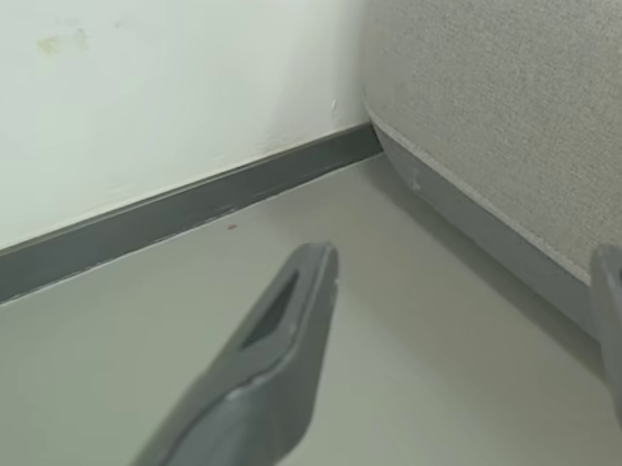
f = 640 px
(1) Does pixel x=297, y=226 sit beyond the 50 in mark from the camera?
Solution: No.
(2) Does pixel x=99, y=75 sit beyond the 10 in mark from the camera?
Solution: Yes.
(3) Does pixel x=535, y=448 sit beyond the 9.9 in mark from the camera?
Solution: Yes.
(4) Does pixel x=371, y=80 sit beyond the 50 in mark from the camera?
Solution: No.
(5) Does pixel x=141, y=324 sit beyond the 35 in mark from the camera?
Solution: No.
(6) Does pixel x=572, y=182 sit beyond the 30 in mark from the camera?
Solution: No.
